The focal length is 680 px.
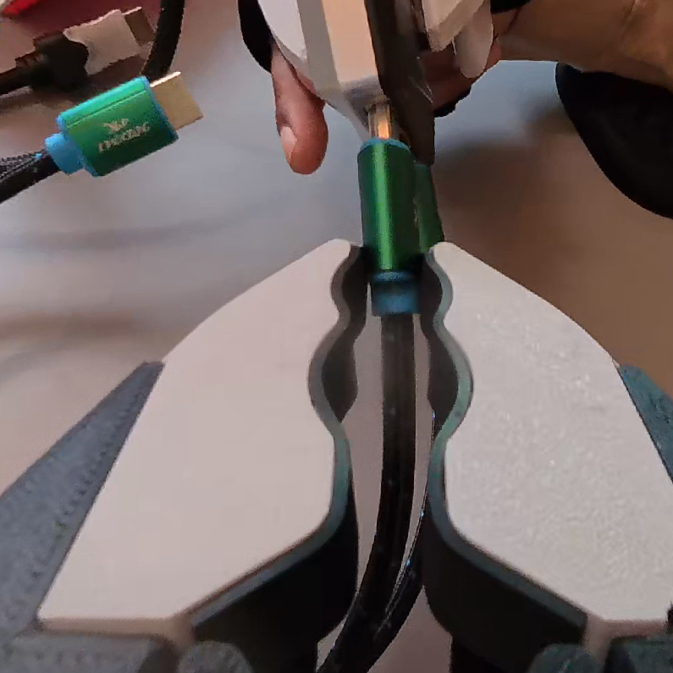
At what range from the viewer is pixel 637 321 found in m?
0.292

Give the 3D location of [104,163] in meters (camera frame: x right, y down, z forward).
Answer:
(-0.061, -0.047, 0.187)

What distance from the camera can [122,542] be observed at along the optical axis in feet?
0.242

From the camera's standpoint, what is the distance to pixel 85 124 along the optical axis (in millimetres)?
180

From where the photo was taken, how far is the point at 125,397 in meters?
0.092

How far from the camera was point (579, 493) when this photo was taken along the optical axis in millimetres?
75

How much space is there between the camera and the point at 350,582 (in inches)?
3.14

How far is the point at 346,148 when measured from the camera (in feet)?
1.006

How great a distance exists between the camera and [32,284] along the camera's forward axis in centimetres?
25.2
